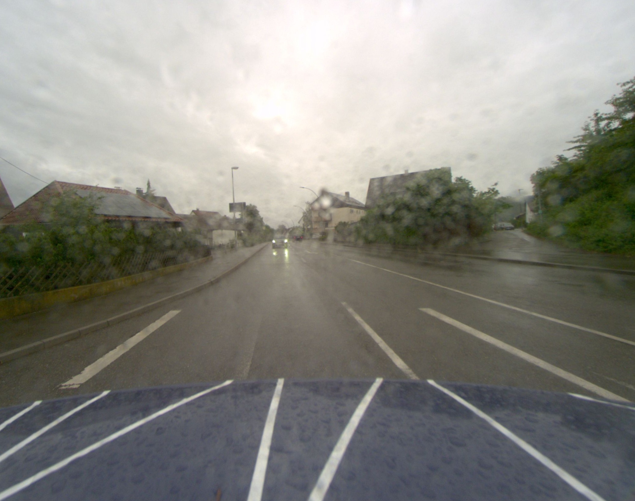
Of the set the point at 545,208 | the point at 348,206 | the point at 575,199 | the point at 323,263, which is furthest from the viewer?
the point at 348,206

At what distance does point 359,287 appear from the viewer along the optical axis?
28.9ft

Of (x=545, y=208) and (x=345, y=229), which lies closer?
(x=545, y=208)

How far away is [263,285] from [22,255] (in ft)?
19.5

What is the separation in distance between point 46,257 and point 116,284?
76.1 inches

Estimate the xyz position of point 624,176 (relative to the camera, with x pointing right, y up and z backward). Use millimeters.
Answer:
(16924, 4189, -18385)

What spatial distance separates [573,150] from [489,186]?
23.5 meters

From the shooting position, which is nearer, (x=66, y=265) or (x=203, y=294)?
(x=66, y=265)

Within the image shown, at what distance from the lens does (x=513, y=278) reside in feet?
32.9

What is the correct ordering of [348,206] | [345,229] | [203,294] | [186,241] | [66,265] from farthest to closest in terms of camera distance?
[348,206] > [345,229] > [186,241] > [203,294] > [66,265]

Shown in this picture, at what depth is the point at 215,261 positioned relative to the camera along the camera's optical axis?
16.4 metres

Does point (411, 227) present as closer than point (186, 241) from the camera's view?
No

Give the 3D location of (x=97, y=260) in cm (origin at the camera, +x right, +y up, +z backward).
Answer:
(-595, -27, -720)

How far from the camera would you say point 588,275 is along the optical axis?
10130 millimetres

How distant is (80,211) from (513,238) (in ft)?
86.2

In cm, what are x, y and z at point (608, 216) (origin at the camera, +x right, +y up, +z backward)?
(1351, 168, -1552)

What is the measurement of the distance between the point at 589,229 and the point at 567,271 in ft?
21.1

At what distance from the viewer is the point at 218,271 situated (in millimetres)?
11814

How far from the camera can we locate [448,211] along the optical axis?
2066 cm

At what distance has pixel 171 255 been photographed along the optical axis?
1068cm

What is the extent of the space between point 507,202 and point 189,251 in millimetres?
40503

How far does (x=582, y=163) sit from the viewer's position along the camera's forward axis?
68.0 ft

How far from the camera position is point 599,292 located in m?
7.79
